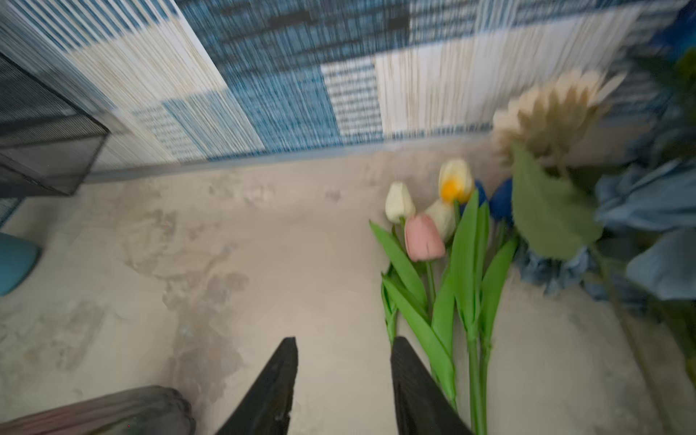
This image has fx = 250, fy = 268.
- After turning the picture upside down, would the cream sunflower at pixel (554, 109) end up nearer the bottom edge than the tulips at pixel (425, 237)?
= yes
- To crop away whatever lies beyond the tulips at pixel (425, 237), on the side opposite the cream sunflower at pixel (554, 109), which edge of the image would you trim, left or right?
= left
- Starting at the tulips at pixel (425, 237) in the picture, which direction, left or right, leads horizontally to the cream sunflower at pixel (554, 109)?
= right
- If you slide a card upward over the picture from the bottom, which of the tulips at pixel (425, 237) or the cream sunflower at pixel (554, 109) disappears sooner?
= the tulips
